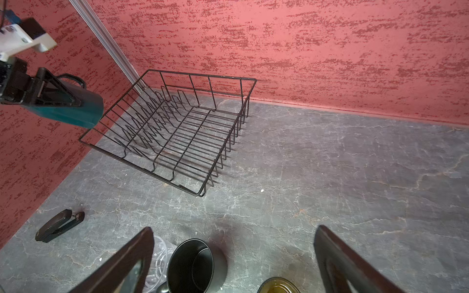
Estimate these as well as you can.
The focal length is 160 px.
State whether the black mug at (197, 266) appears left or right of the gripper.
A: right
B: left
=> B: left
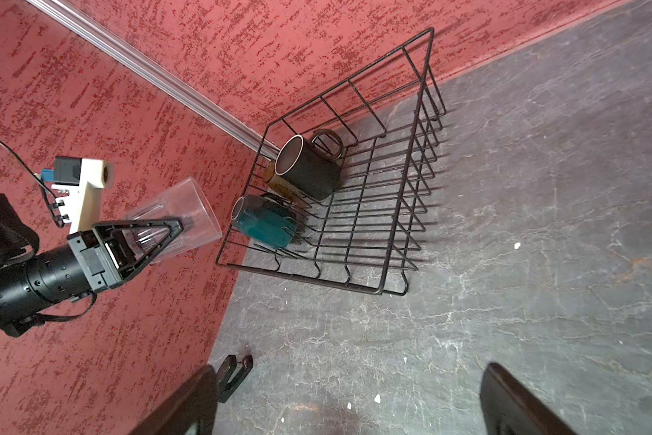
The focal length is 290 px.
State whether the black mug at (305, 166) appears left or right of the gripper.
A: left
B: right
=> A: left
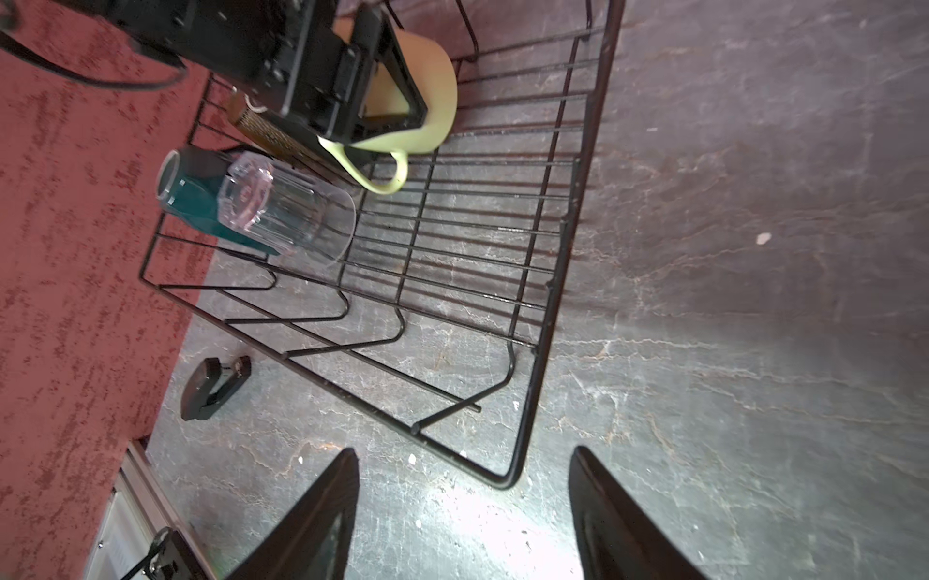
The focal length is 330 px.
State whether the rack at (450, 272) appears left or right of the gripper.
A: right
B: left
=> B: left
